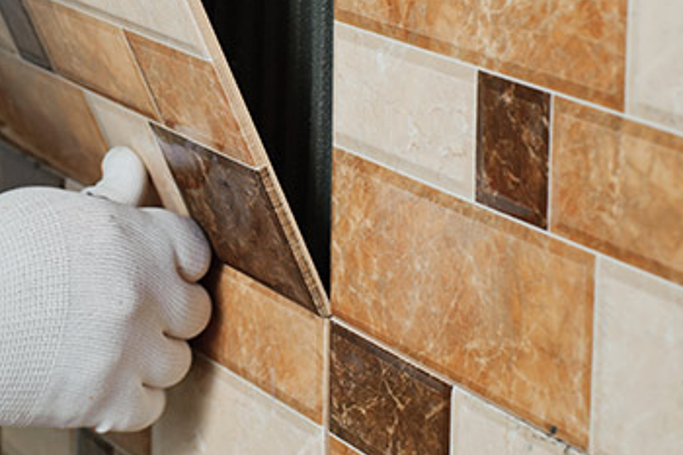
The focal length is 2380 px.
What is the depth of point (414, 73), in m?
0.905
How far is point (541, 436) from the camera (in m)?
0.877
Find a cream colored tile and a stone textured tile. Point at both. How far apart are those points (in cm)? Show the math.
Cream colored tile: pixel (660, 385), depth ≈ 82.4 cm
Stone textured tile: pixel (465, 295), depth ≈ 90.2 cm
Gap in the image plane ≈ 6.0 cm
Depth gap = 90.2 − 82.4 = 7.8 cm
Total distance = √(gap in the image plane² + depth gap²) = √(6.0² + 7.8²) = 9.8 cm
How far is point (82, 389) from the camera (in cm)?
103.9
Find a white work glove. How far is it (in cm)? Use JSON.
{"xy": [71, 305], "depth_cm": 102.3}
